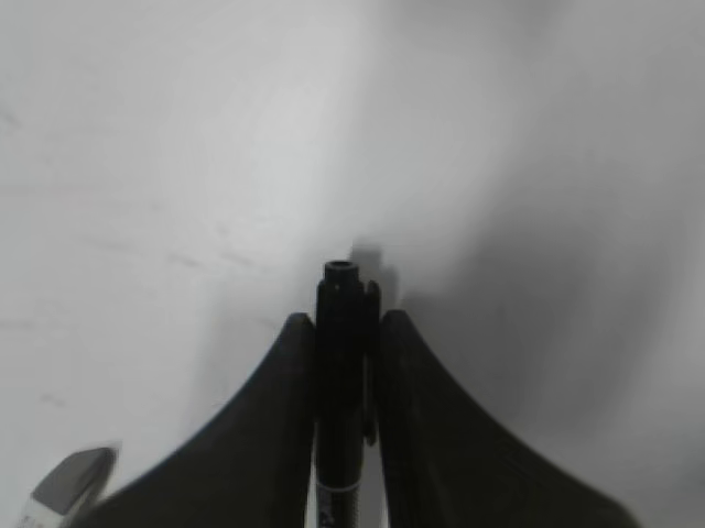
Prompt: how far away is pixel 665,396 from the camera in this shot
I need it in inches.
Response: Around 5 inches.

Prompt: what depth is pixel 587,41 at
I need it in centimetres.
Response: I'd say 10 centimetres.

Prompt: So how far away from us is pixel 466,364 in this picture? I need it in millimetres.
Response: That's 123 millimetres.

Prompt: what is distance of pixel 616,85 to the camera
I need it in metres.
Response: Depth: 0.10 metres.

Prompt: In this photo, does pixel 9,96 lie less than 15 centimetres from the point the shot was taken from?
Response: Yes

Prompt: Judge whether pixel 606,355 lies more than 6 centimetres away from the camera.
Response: Yes

